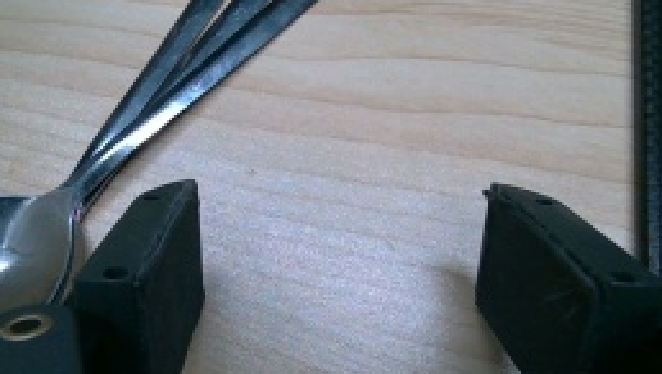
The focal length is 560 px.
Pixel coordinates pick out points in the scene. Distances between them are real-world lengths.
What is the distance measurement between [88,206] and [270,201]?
1.48 inches

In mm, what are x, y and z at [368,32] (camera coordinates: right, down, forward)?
(9, -39, 144)

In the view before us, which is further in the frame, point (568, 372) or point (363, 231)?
point (363, 231)

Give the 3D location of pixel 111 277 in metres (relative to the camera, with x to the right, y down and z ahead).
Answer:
(-0.027, 0.011, 0.066)

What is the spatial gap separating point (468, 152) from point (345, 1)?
0.055m

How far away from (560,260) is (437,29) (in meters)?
0.089

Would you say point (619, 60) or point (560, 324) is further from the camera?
point (619, 60)

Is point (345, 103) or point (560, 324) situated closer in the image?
point (560, 324)

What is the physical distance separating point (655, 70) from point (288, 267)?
10.3 cm

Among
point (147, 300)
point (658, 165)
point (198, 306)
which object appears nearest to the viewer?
point (147, 300)

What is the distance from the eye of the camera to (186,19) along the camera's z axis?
5.62 inches

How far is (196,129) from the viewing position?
125mm

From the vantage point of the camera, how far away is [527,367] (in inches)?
3.15

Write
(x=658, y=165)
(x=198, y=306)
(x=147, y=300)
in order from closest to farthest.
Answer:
(x=147, y=300), (x=198, y=306), (x=658, y=165)

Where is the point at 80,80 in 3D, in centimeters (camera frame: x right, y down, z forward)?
(-6.0, -2.5, 13.1)

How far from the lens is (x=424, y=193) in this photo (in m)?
0.120

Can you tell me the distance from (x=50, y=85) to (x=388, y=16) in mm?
86

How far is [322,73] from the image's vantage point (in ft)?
0.447

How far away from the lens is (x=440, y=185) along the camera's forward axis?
12.2 centimetres

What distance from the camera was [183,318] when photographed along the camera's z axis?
8.2 centimetres

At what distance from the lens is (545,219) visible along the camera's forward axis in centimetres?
8.1

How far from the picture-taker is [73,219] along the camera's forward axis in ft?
0.348
